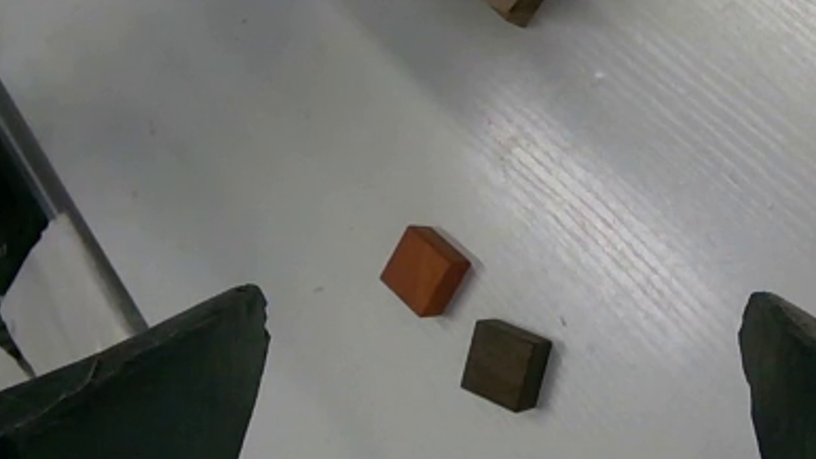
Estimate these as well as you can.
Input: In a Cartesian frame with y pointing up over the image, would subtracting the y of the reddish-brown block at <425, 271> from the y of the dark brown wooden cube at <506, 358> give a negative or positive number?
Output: negative
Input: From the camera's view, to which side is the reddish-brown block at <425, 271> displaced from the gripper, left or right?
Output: left
